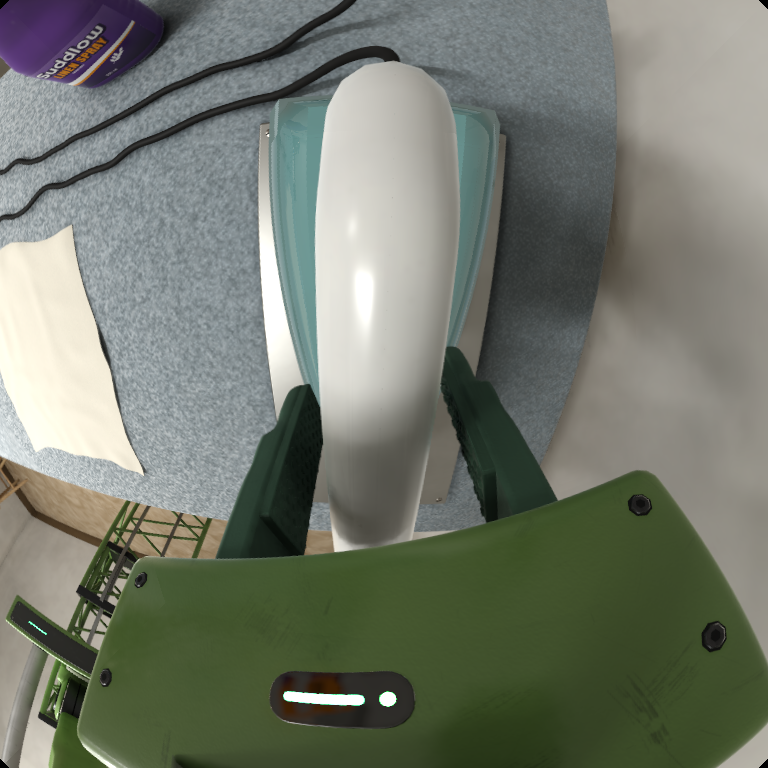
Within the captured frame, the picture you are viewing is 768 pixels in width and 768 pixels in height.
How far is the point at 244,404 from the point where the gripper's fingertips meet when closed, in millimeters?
146

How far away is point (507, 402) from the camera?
0.813ft

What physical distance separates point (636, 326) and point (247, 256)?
0.306 m

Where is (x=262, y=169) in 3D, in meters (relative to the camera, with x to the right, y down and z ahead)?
(-0.073, -0.128, 0.154)

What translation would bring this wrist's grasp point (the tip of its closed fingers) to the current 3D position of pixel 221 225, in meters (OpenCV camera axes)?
(-0.102, -0.100, 0.028)

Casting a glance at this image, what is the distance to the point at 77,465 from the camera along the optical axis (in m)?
0.285

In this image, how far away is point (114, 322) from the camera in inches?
7.88

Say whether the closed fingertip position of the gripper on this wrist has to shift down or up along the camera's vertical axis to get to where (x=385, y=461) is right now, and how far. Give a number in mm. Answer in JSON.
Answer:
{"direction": "down", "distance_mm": 21}

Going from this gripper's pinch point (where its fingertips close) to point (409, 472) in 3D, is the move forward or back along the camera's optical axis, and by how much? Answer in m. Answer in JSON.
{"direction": "back", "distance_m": 0.066}

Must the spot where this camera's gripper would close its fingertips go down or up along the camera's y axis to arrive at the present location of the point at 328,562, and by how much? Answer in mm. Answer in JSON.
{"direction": "down", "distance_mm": 31}

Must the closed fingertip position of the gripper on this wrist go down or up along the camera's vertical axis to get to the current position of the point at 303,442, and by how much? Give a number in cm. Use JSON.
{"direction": "down", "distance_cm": 2.3}

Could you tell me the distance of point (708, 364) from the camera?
138 millimetres

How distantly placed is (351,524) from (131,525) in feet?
8.688

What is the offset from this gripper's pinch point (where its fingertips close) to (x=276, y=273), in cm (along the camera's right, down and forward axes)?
(-6.4, -6.7, 4.2)

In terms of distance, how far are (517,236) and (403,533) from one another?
0.615 feet

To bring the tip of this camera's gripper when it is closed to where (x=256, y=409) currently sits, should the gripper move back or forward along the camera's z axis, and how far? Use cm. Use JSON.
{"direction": "forward", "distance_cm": 9.8}

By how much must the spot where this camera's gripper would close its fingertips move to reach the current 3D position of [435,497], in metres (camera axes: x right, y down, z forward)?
(0.052, 0.110, 0.146)

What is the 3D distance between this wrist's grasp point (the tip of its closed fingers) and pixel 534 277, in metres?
0.138

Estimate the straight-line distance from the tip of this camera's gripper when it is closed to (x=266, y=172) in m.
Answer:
0.141

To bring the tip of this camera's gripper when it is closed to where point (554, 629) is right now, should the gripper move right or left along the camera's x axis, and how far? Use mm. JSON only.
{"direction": "right", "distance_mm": 24}
